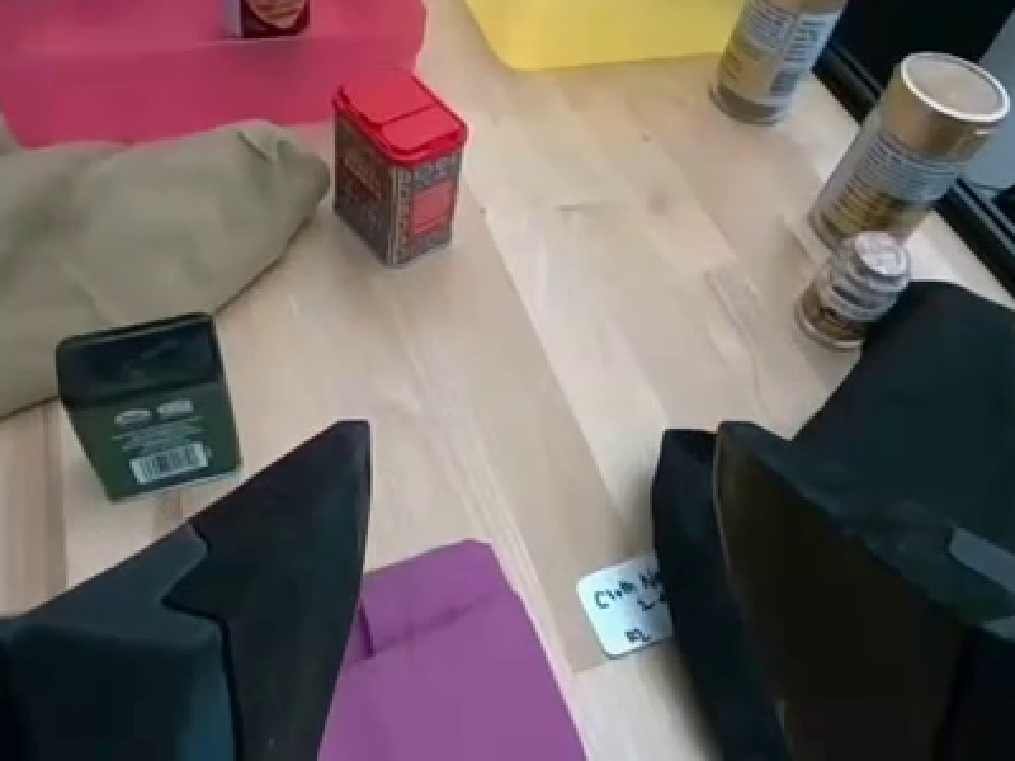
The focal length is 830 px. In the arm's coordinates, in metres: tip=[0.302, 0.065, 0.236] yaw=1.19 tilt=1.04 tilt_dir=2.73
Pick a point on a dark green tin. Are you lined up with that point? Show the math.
Dark green tin: at (150, 407)
Spot straight below the gripper: below the picture
Offset right in the picture ≈ -0.121 m
Offset up in the picture ≈ 0.110 m
Picture right, in the arm's axes = (cos(yaw), sin(yaw)) = (cos(1.19), sin(1.19)) = (0.372, 0.928)
Picture up, in the arm's axes = (-sin(yaw), cos(yaw)) = (-0.928, 0.372)
Move = offset right × picture right + offset up × picture up = -0.121 × (0.372, 0.928) + 0.110 × (-0.928, 0.372) = (-0.147, -0.071) m
Target = tip + move = (0.302, 0.065) + (-0.147, -0.071) = (0.155, -0.006) m
Length of the move = √((-0.147)² + (-0.071)²) = 0.163 m
Lined up (within 0.02 m)? 0.163 ≥ 0.02, so no
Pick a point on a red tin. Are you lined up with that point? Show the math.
Red tin: at (399, 161)
Spot straight below the gripper: below the picture
Offset right in the picture ≈ -0.035 m
Offset up in the picture ≈ 0.249 m
Picture right, in the arm's axes = (cos(yaw), sin(yaw)) = (cos(1.19), sin(1.19)) = (0.372, 0.928)
Picture up, in the arm's axes = (-sin(yaw), cos(yaw)) = (-0.928, 0.372)
Move = offset right × picture right + offset up × picture up = -0.035 × (0.372, 0.928) + 0.249 × (-0.928, 0.372) = (-0.244, 0.060) m
Target = tip + move = (0.302, 0.065) + (-0.244, 0.060) = (0.058, 0.125) m
Length of the move = √((-0.244)² + 0.060²) = 0.251 m
Lined up (within 0.02 m)? 0.251 ≥ 0.02, so no
